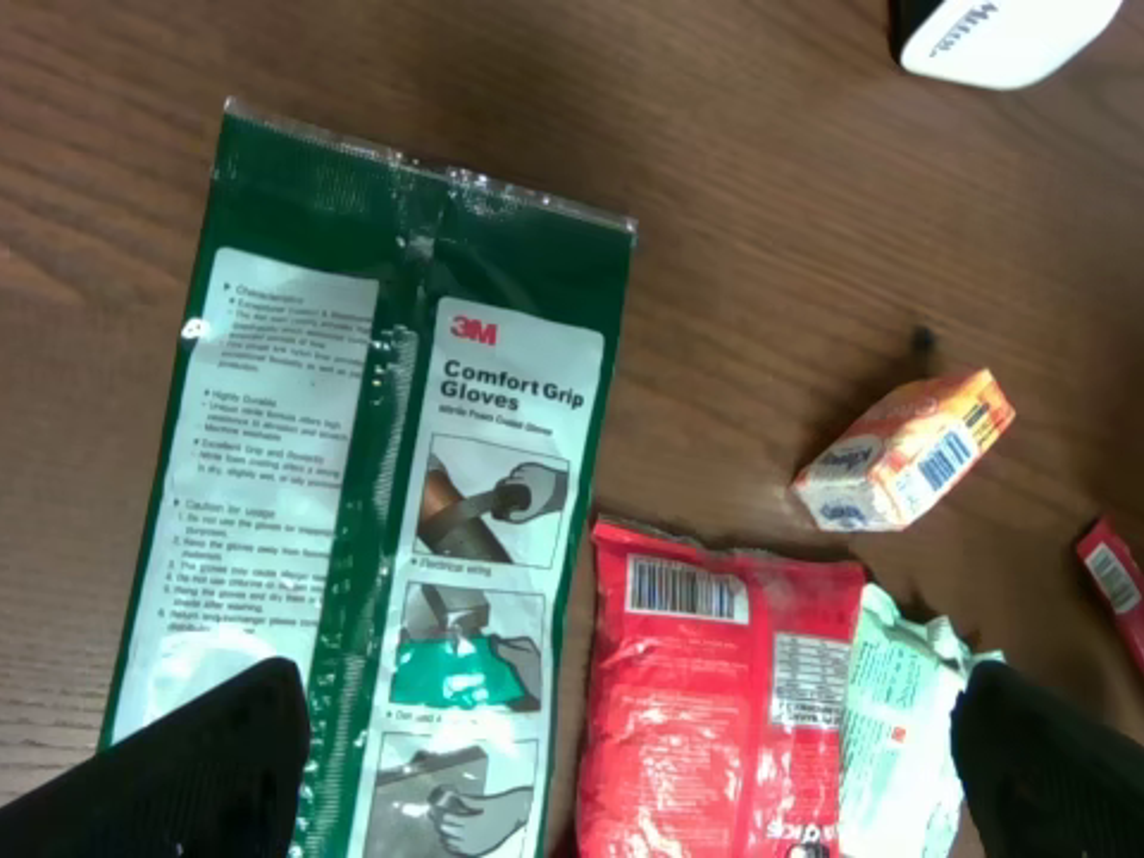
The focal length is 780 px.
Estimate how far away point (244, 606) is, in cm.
23.3
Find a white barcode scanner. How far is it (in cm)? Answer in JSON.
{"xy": [983, 44], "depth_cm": 34.3}
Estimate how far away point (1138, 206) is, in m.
0.416
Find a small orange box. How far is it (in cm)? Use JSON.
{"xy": [918, 439], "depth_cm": 28.1}
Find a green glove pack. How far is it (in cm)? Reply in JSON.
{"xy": [399, 332], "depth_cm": 25.3}
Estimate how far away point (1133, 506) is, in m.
0.394
